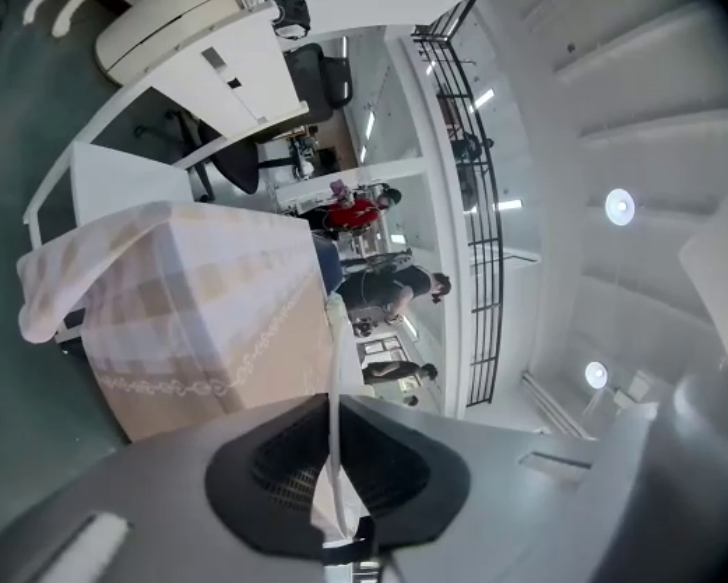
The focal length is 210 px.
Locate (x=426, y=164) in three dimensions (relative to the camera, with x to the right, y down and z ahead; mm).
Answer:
(950, -1836, 2801)

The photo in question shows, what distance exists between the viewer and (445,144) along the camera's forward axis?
2695mm

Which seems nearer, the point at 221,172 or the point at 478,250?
the point at 221,172

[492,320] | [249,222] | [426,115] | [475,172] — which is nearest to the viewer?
[249,222]

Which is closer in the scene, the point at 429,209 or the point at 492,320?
the point at 429,209

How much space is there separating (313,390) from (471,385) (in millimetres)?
5099

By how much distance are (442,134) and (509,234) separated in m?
2.270

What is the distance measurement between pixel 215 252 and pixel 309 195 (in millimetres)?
2924

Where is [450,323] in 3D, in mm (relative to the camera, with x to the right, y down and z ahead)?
(1522, 555, 3611)

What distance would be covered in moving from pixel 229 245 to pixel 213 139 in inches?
34.36

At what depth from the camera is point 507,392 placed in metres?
4.608

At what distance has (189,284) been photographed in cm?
12.4

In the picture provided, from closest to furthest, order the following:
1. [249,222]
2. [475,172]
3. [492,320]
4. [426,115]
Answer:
[249,222] < [426,115] < [475,172] < [492,320]

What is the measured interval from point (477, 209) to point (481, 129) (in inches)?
54.07

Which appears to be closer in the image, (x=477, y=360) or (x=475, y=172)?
(x=475, y=172)

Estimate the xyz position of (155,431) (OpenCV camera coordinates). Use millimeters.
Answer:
(-263, 185, 164)

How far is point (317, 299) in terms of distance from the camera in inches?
24.38

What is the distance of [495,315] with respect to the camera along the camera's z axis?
386.0 centimetres

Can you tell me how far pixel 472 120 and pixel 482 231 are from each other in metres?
1.890

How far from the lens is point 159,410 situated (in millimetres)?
153

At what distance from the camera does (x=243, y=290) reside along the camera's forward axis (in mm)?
201

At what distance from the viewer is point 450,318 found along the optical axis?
357.5cm

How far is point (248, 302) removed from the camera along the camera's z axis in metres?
0.206
